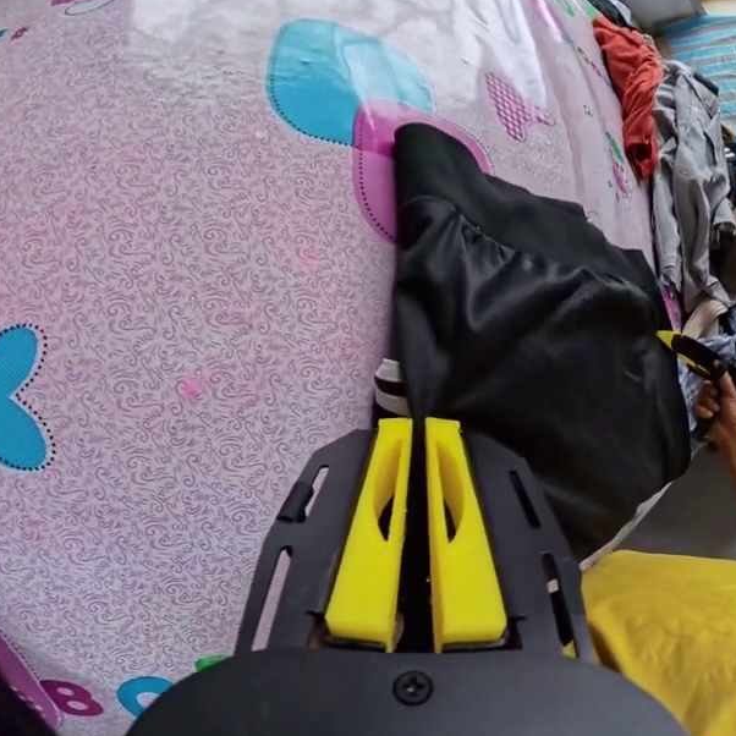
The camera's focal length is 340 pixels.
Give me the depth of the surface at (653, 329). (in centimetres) I'd say 39.5 cm.
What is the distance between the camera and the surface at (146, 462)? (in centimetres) I'd estimate 18.4 cm.
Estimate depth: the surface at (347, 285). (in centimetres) Somewhere near 25.2 cm.
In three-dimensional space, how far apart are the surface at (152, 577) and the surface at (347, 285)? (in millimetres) Straight line: 247 mm.
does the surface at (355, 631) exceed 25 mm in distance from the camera Yes
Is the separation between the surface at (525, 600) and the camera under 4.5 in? Yes
